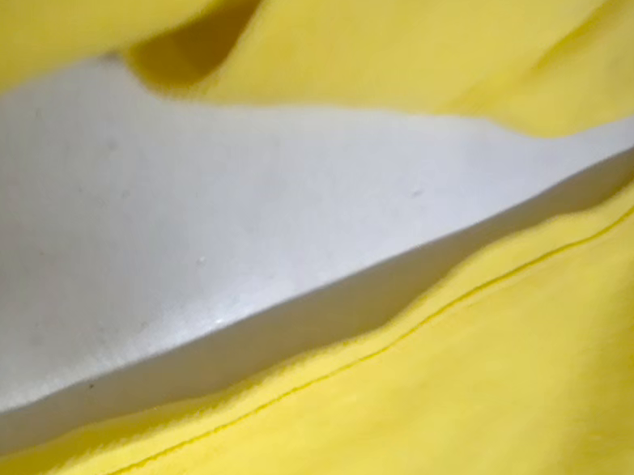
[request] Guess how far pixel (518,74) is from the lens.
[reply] about 15.6 centimetres
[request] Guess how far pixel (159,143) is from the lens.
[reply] about 12.5 centimetres
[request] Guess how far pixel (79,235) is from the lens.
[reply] about 11.7 centimetres
